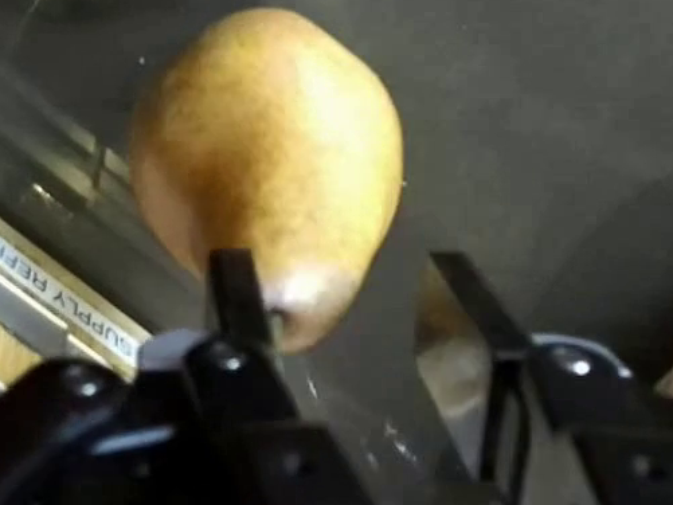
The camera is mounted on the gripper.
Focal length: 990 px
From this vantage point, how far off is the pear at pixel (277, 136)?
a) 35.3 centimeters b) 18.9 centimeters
b) 18.9 centimeters
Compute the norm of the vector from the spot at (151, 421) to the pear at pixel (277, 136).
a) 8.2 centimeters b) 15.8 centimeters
a) 8.2 centimeters
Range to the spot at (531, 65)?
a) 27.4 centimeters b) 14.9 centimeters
a) 27.4 centimeters
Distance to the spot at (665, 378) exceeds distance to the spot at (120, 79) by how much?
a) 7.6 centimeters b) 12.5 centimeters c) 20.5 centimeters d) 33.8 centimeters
a) 7.6 centimeters
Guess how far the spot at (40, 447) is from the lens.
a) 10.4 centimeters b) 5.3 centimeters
a) 10.4 centimeters
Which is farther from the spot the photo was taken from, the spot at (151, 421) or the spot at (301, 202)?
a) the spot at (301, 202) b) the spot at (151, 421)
a) the spot at (301, 202)
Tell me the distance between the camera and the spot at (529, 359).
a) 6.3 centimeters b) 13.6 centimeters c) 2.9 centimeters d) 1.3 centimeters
b) 13.6 centimeters
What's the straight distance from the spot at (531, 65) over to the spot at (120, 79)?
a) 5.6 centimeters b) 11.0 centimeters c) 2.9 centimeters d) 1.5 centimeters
b) 11.0 centimeters
